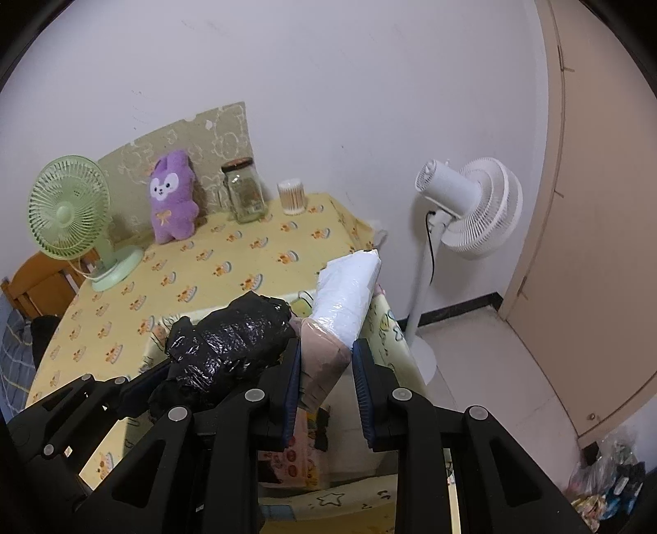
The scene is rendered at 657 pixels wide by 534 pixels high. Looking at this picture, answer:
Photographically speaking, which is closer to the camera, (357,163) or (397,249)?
(357,163)

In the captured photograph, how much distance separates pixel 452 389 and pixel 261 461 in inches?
38.80

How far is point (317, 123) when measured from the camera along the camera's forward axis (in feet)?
1.764

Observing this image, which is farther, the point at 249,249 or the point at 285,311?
the point at 249,249

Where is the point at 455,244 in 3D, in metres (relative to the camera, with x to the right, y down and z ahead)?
(0.325, -0.097, 0.576)

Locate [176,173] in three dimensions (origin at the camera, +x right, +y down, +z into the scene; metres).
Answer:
(-0.351, -0.256, 0.476)

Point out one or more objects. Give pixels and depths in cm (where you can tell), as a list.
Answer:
- white standing fan (464, 205): 52.9 cm
- door (595, 205)

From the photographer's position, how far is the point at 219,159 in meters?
0.543

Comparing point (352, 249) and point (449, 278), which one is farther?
point (449, 278)

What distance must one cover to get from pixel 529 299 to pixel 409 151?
0.884 metres

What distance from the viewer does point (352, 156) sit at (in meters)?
0.606

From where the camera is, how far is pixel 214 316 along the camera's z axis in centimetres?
12.0

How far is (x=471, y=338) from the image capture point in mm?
1059

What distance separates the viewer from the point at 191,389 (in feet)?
0.325

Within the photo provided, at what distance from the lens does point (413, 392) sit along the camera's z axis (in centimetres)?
7.9

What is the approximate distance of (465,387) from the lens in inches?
34.57

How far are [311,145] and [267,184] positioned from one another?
152 millimetres

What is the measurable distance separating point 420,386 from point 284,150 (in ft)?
1.996
